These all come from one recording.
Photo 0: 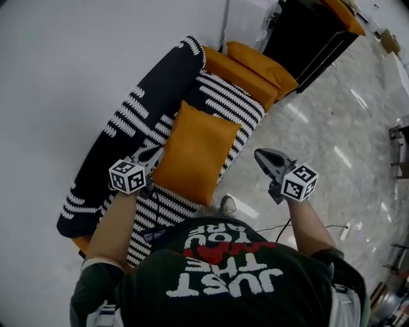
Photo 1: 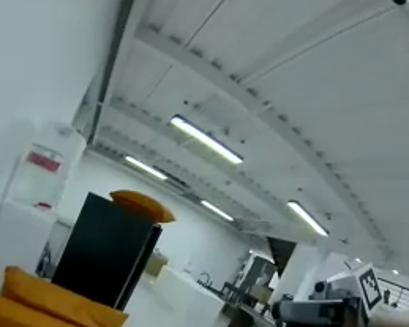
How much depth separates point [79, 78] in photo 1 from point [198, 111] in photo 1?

1.55 m

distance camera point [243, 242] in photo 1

5.40 m

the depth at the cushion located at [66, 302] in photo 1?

0.62 m

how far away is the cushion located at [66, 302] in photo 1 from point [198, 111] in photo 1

2.83 m

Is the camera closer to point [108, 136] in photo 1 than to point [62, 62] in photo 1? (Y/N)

N

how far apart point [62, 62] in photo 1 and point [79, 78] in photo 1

0.60 m

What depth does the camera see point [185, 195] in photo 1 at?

5.01 m

